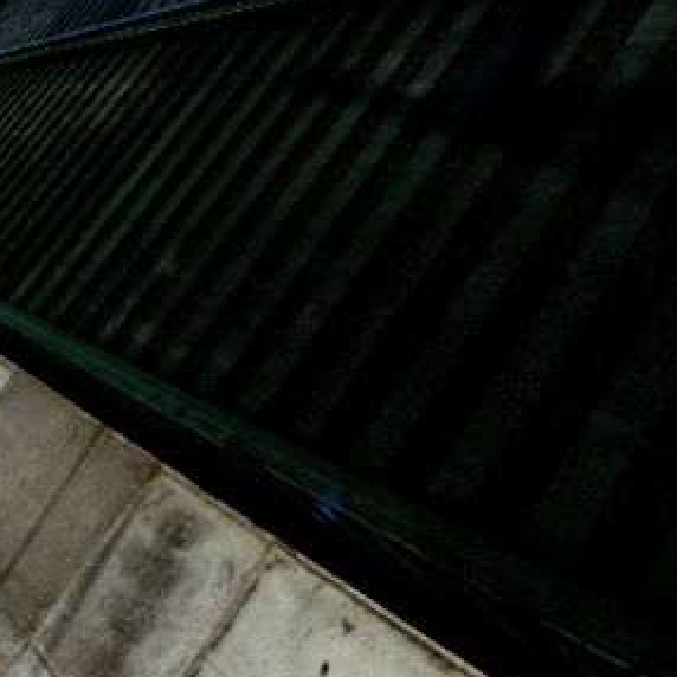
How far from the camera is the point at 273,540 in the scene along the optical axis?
6.08m

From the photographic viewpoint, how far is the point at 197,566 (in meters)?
6.32

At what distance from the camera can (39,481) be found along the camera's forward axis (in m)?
8.28

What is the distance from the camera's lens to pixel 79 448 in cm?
826

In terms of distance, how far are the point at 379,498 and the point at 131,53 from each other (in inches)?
201

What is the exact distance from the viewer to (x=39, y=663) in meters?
6.56

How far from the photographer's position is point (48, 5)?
28.8ft

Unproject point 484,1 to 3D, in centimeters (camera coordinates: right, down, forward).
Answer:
(61, -148, 353)

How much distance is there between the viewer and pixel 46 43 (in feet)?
24.0

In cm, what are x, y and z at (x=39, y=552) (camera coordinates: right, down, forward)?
(-316, 226, 752)

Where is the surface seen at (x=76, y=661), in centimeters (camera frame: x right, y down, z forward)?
(-233, 288, 635)

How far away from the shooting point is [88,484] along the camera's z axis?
306 inches

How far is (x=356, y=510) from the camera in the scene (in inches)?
81.6
